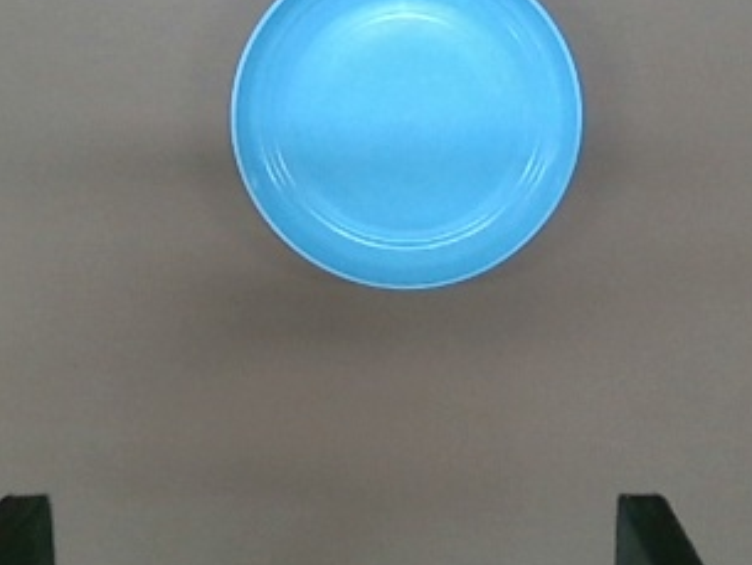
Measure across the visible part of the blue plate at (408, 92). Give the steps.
Physical span ≈ 19.7 cm
Opposite edges: (232, 115), (580, 115)
Span in pixels = 580 − 232 = 348 px
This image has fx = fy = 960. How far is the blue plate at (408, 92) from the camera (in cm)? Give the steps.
Distance from the camera = focal length × physical span ÷ span in pixels = 960 × 19.7 ÷ 348 = 54.3 cm
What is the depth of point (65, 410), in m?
0.599
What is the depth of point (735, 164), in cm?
57.5
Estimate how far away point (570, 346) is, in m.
0.597
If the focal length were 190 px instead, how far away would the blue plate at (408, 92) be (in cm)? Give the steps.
Distance from the camera = focal length × physical span ÷ span in pixels = 190 × 19.7 ÷ 348 = 10.8 cm
